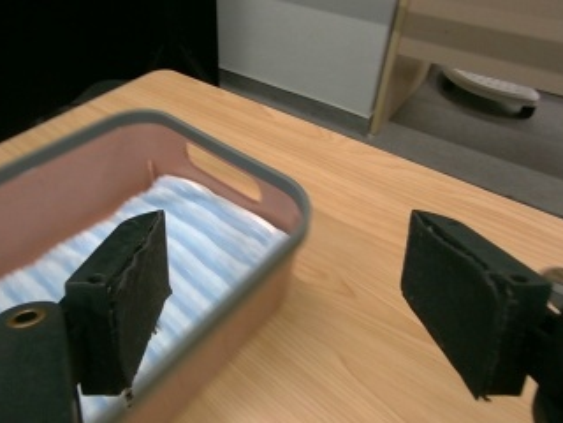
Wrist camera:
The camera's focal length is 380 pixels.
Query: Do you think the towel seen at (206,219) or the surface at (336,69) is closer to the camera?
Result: The towel seen at (206,219)
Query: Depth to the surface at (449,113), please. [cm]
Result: Approximately 160.9 cm
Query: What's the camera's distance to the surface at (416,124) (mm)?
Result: Approximately 1545 mm
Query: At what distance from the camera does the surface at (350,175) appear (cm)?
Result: Approximately 39.5 cm
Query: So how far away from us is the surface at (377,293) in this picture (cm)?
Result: Approximately 29.5 cm
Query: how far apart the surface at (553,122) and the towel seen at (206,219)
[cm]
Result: Approximately 174.9 cm
